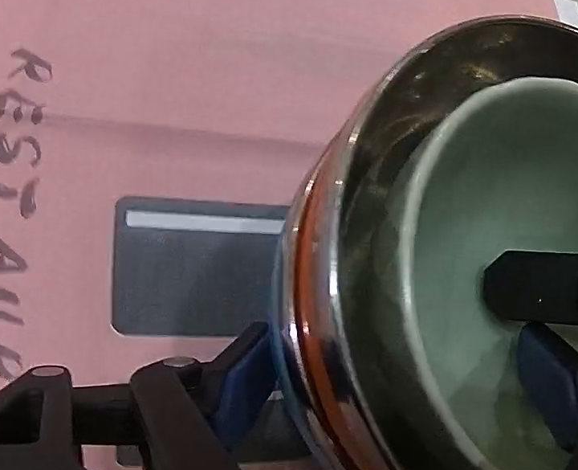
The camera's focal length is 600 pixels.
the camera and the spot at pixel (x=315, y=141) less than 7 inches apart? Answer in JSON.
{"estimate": false}
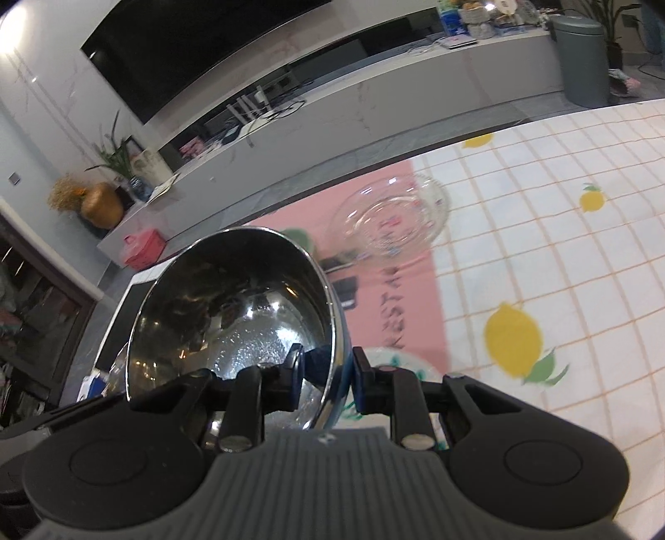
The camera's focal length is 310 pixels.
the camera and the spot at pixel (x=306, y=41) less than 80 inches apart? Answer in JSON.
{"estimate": true}
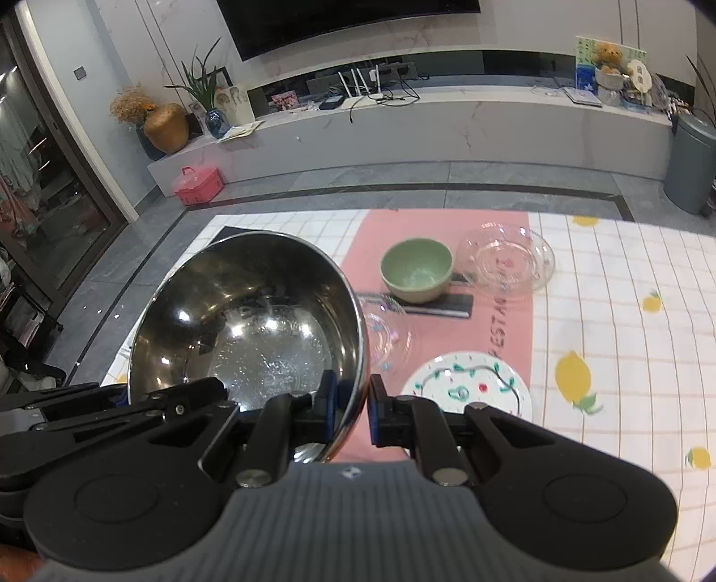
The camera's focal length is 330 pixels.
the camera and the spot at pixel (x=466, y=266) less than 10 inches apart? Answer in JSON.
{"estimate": false}
